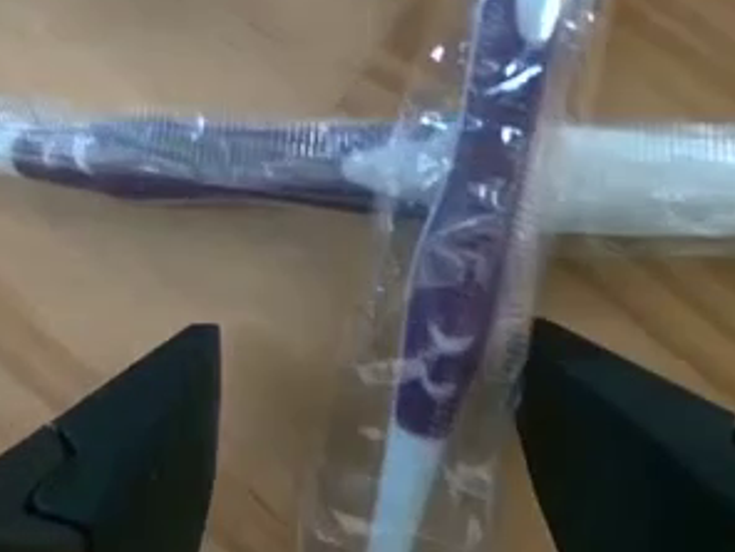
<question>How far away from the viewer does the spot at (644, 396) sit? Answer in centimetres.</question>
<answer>About 8.4 centimetres.</answer>
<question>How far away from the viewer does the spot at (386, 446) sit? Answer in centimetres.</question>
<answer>About 10.7 centimetres.</answer>
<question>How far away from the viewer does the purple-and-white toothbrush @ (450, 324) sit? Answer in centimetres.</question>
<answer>About 10.0 centimetres.</answer>
